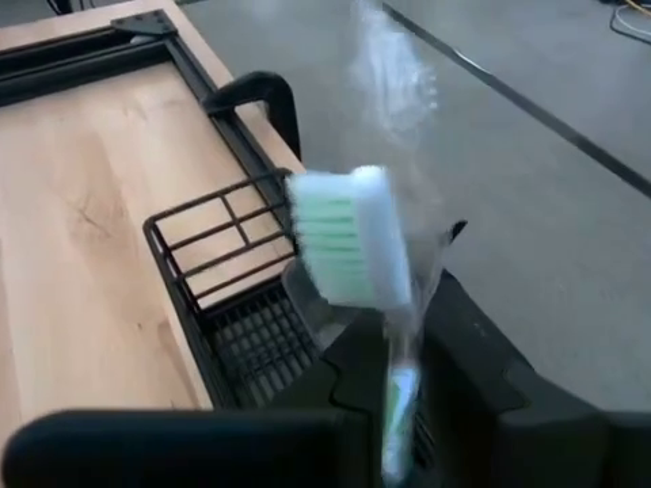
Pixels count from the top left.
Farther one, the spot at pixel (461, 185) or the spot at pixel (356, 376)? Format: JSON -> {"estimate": "spot at pixel (461, 185)"}
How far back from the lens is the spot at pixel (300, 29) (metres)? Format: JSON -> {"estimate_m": 2.337}
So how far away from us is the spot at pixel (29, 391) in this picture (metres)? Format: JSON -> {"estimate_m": 0.269}
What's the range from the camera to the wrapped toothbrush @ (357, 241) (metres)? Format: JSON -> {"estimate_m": 0.085}
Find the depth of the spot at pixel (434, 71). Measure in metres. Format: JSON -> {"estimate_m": 2.017}
